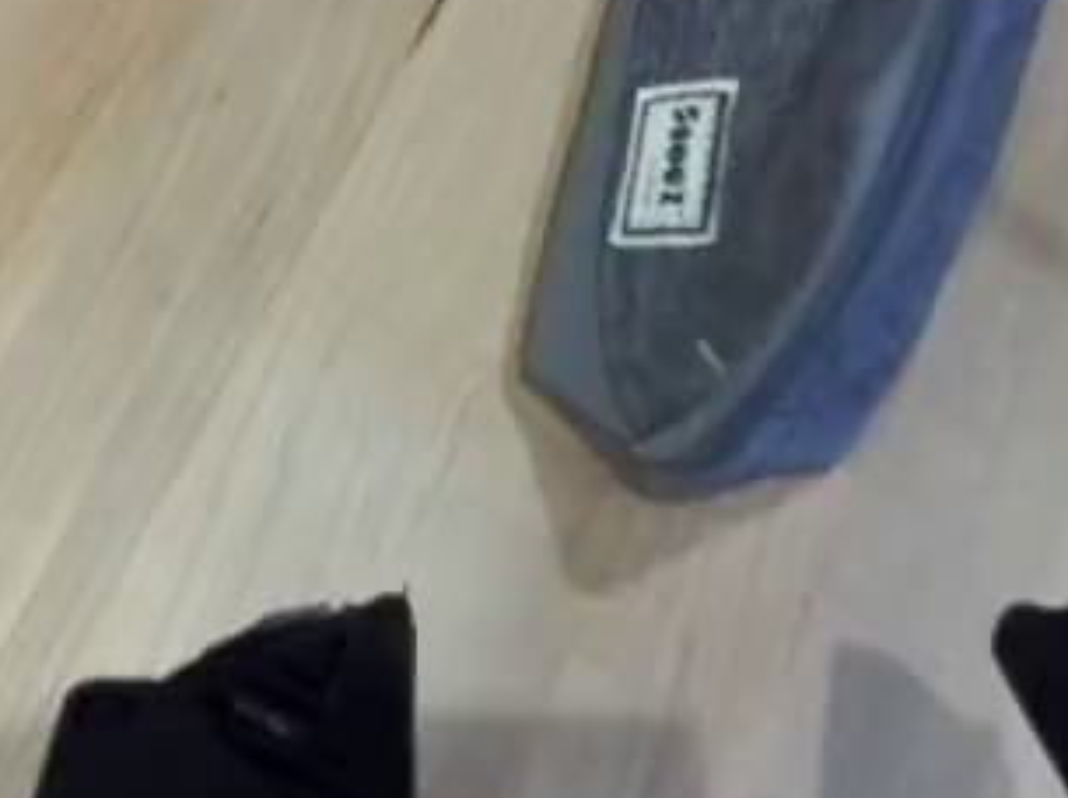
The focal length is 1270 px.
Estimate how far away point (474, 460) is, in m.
0.278
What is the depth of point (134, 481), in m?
0.271
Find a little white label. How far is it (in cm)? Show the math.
Location: (677, 155)
Opposite edges: (661, 245), (684, 86)
Apparent span = √((684 − 661)² + (245 − 86)²) = 161 px
Real span ≈ 3.3 cm
Depth = focal length × real span / apparent span = 1270 × 3.3 / 161 = 26.0 cm
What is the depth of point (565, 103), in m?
0.301
